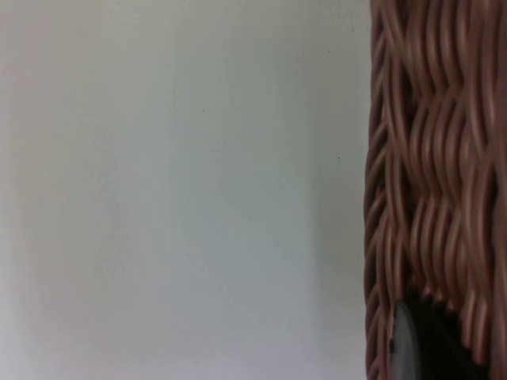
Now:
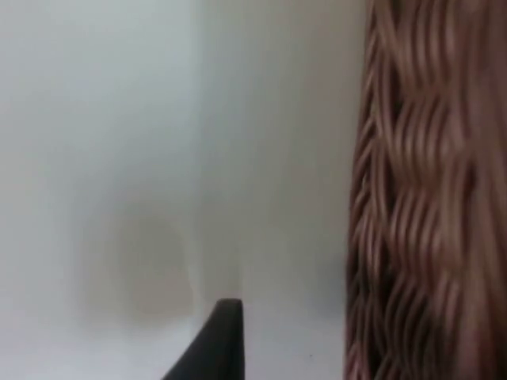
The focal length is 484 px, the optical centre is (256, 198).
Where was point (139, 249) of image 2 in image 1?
[107, 33]
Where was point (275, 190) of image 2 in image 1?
[179, 16]
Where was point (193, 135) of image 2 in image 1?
out of view
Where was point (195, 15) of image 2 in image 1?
out of view
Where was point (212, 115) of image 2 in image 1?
out of view
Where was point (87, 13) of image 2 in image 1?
out of view
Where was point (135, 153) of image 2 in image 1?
out of view
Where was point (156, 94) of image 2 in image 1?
out of view
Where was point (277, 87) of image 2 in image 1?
out of view
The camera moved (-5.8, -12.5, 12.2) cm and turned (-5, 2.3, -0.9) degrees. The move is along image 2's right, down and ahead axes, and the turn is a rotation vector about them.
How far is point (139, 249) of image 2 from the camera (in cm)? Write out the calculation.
In image 1: (107, 33)
Lens distortion: small
Without the rotation = (107, 33) rotated by (5, -2.3, 0.9) degrees = (83, -21)
Shift in y = -21 − 249 = -270 px
Pixels from centre = -21 − 198 = -219 px
Depth = (focal length × move down − pixels from centre × move ahead) ÷ shift = (484 × (-12.5) − (-219) × 12.2) ÷ (-270) = (-6050 − (-2671.8)) ÷ (-270) = -3378.2 ÷ (-270) = 12.5 cm
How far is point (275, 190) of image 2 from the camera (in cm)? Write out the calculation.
In image 1: (179, 16)
Lens distortion: small
Without the rotation = (179, 16) rotated by (5, -2.3, 0.9) degrees = (159, -37)
Shift in y = -37 − 190 = -227 px
Pixels from centre = -37 − 198 = -235 px
Depth = (focal length × move down − pixels from centre × move ahead) ÷ shift = (484 × (-12.5) − (-235) × 12.2) ÷ (-227) = (-6050 − (-2867)) ÷ (-227) = -3183 ÷ (-227) = 14.0 cm
